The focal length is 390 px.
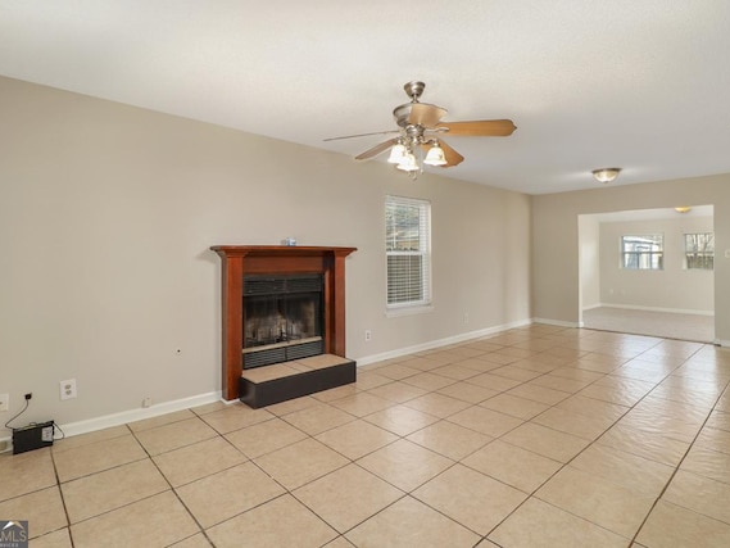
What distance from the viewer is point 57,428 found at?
2705 mm

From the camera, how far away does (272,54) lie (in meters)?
2.29

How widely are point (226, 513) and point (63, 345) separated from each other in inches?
71.3

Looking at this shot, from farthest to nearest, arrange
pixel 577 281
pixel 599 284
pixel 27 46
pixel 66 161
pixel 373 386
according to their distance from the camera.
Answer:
pixel 599 284 → pixel 577 281 → pixel 373 386 → pixel 66 161 → pixel 27 46

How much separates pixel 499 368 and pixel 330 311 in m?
2.07

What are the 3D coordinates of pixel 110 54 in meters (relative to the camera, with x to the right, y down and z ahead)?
(-1.51, -1.31, 2.28)

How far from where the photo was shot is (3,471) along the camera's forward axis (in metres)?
2.28

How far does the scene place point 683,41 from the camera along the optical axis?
2.20m

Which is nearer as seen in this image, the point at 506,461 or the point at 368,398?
the point at 506,461

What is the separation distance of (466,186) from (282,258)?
3446mm

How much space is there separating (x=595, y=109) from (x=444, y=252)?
9.14 feet

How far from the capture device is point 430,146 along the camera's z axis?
2790mm

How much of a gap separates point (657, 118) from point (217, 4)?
3.61 m

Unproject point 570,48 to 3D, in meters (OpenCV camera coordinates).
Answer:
(1.17, -1.29, 2.25)

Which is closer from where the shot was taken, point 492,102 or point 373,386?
point 492,102

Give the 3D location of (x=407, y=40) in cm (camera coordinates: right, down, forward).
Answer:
(23, -129, 216)

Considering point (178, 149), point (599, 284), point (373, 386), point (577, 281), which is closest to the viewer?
point (178, 149)

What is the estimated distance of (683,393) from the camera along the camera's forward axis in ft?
12.1

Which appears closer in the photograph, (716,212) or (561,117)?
(561,117)

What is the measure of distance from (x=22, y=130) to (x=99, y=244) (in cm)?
87

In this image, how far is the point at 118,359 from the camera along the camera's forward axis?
2.97 m

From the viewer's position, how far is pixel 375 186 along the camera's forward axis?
4781 millimetres

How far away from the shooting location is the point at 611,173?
17.3 ft
